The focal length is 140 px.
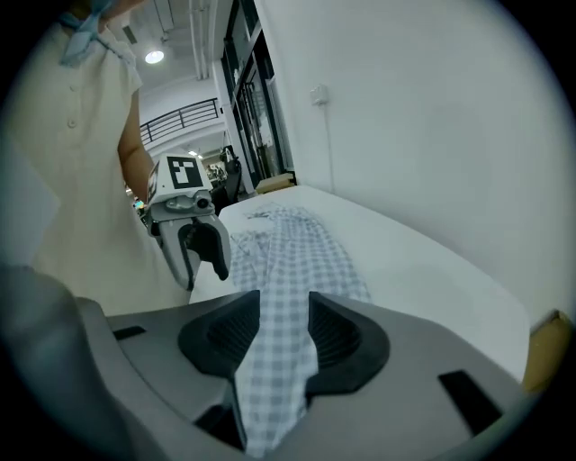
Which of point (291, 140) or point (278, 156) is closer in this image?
point (291, 140)

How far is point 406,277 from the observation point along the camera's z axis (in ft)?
0.645

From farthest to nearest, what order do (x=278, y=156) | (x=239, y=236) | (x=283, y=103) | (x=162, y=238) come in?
(x=278, y=156) → (x=283, y=103) → (x=239, y=236) → (x=162, y=238)

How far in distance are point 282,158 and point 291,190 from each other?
119.8 cm

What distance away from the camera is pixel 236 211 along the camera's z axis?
730mm

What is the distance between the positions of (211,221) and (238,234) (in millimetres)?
266

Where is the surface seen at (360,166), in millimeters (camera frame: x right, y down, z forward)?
(315, -252, 494)

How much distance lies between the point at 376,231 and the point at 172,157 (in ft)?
1.536

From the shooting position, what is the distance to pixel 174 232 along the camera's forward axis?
15.4 centimetres

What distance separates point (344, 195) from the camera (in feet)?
2.138

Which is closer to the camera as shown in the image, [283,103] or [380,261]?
[380,261]

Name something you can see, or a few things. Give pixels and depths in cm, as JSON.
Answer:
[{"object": "checked cloth", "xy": [296, 252], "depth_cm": 32.1}]

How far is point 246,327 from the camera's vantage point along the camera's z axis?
0.273 ft

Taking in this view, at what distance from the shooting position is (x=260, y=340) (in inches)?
6.22

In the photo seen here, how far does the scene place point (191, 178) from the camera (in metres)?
0.171

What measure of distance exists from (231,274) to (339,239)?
284 mm

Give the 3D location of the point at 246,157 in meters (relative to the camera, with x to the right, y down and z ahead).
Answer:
(-1.164, -2.130, 3.820)

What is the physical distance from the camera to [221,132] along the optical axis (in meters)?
4.016
